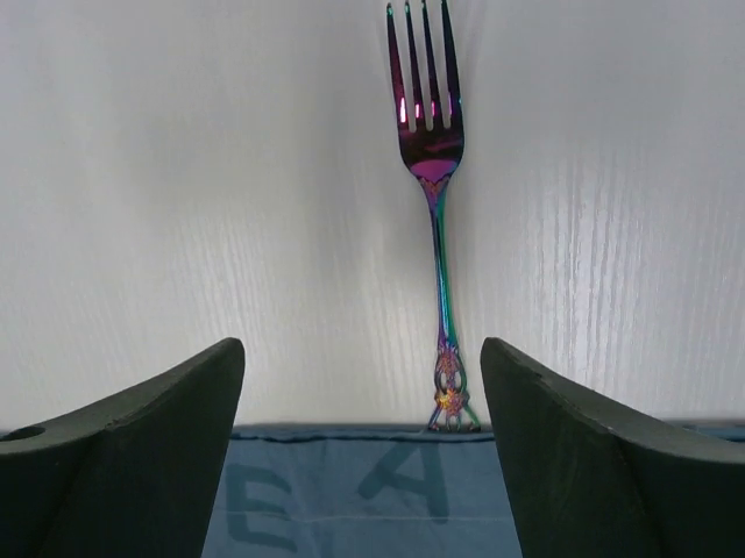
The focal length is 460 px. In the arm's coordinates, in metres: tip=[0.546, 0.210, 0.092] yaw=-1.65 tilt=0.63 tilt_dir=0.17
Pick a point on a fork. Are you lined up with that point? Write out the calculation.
Fork: pixel (431, 150)
Going straight down, the gripper lands at: (387, 291)
Error right in the image ≈ 0.018 m
Error up in the image ≈ 0.063 m
Image right, in the arm's axes = (cos(yaw), sin(yaw)) = (cos(-1.65), sin(-1.65)) = (-0.079, -0.997)
Image up, in the arm's axes = (-sin(yaw), cos(yaw)) = (0.997, -0.079)
Move = error right × image right + error up × image up = 0.018 × (-0.079, -0.997) + 0.063 × (0.997, -0.079) = (0.061, -0.023) m
Goal = tip + move = (0.546, 0.210) + (0.061, -0.023) = (0.607, 0.187) m
Length of the move = √(0.061² + (-0.023)²) = 0.065 m
Lined up (within 0.02 m)? 0.065 ≥ 0.02, so no
